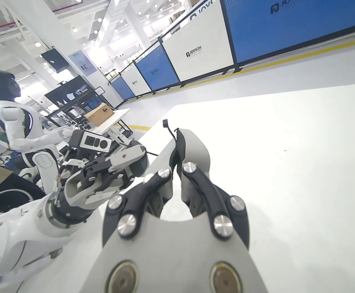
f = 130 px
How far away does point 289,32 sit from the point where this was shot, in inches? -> Around 57.2 in.
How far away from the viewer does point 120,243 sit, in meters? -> Around 0.051 m.
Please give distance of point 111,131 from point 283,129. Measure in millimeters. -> Around 1873 mm.
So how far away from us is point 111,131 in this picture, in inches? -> Around 66.1 in.
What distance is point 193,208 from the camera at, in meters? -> Around 0.086 m.
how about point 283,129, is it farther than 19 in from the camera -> No.
